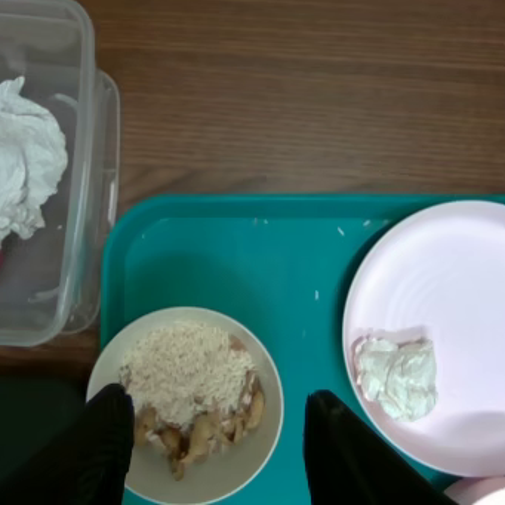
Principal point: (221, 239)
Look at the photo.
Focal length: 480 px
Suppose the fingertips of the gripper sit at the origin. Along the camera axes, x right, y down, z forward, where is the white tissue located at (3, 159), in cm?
(-13.9, -8.5, 21.2)
